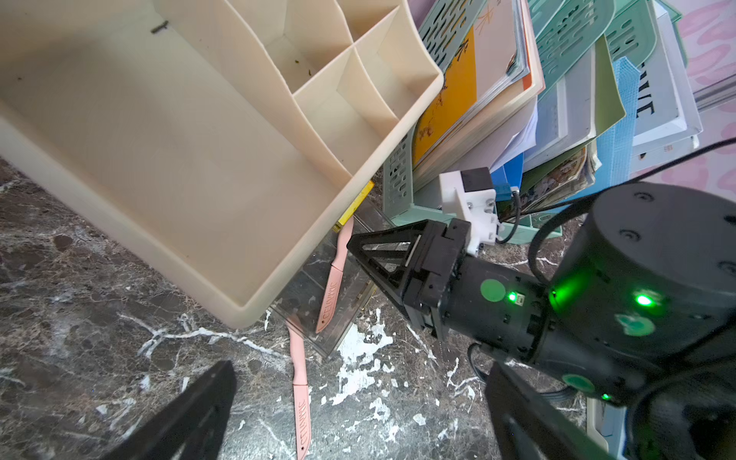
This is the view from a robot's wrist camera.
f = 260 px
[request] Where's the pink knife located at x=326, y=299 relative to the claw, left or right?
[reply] Left
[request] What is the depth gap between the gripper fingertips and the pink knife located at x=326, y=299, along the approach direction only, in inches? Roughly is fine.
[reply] About 9 inches
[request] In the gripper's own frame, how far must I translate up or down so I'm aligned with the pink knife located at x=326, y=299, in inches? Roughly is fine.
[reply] Down 6 inches
